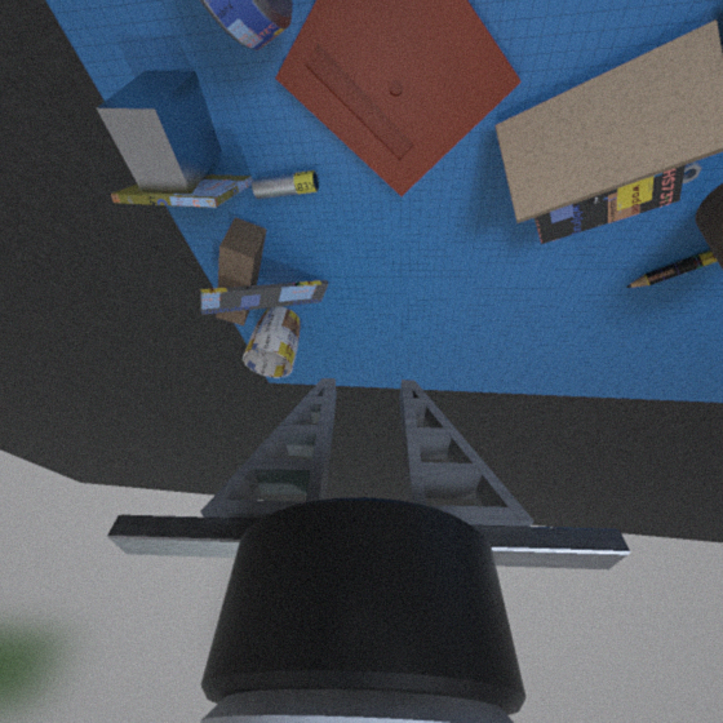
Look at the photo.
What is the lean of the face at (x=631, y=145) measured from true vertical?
~46°.
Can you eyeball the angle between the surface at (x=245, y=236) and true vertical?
~0°.
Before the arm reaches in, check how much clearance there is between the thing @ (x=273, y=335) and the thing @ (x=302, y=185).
~18.8 cm.
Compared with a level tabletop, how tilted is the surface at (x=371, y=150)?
~0°.
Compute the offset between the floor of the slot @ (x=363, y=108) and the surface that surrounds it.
~0.3 cm.
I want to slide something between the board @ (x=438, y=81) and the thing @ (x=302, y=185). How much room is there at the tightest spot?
~4.4 cm.
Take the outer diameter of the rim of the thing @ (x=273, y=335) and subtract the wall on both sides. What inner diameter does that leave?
~7.2 cm.
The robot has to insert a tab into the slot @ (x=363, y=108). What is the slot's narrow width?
~2.0 cm.
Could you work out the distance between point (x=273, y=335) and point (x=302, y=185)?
~22.2 cm.
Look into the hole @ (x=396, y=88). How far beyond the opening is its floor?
~0.4 cm.
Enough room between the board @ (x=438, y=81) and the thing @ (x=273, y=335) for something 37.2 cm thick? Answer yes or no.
No.
